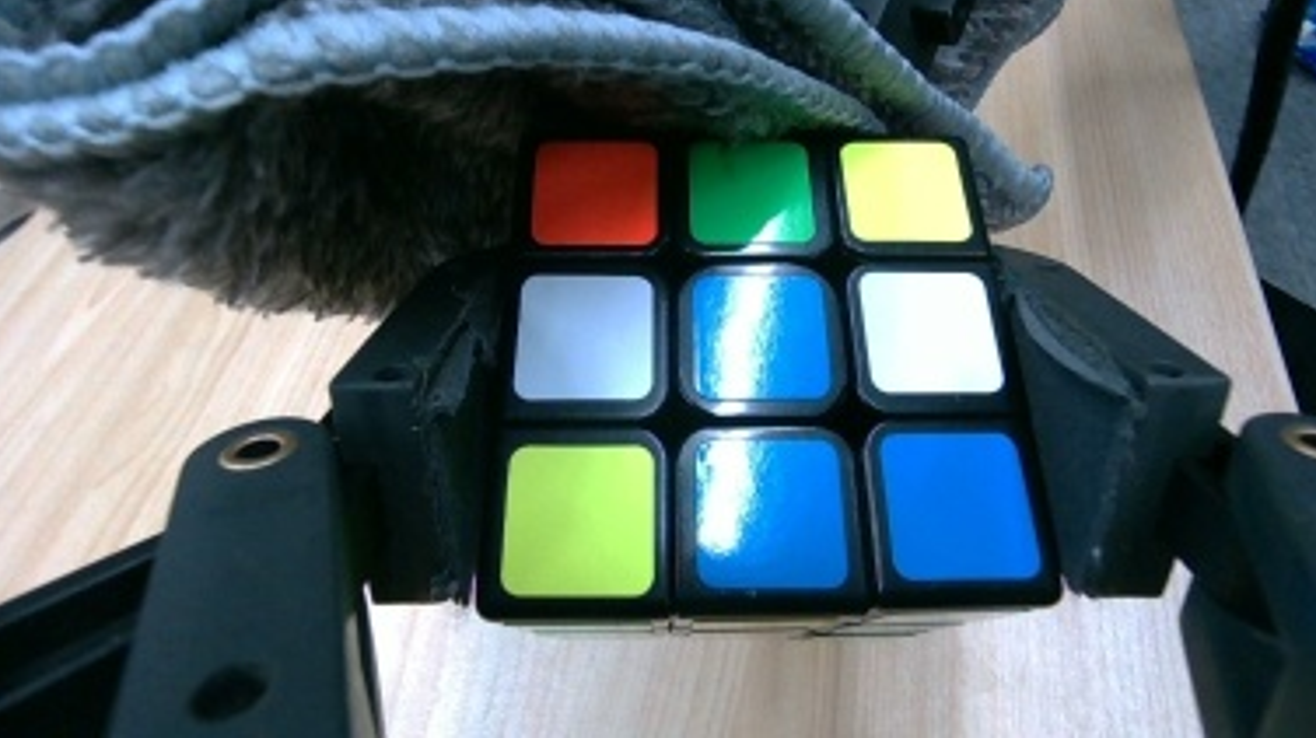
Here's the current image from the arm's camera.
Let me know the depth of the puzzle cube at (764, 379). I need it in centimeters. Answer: 8.7 cm
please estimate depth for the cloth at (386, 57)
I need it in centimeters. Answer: 7.3 cm
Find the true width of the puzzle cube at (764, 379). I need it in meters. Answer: 0.059 m
